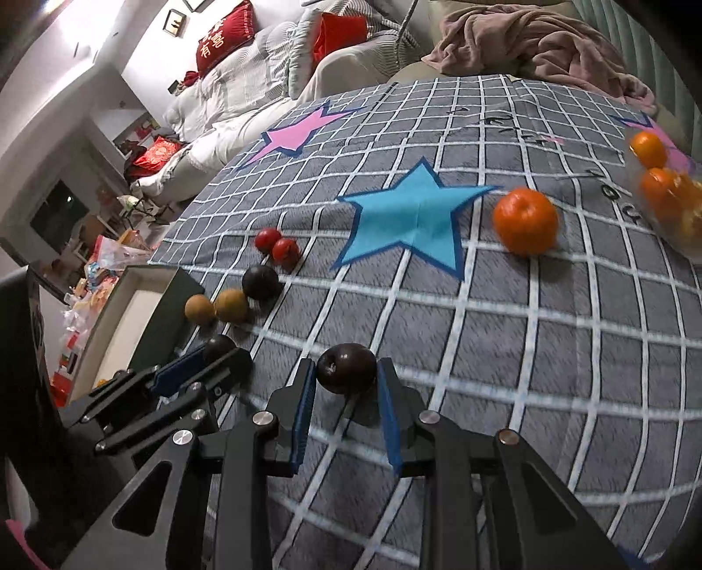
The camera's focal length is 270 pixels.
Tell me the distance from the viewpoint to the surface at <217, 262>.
I'd estimate 25.2 cm.
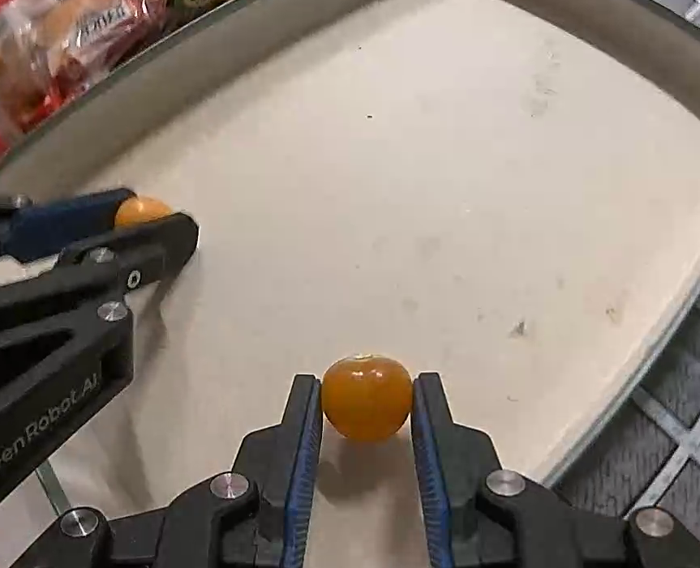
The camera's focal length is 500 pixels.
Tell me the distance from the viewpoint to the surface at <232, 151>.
I'd estimate 19.3 cm.
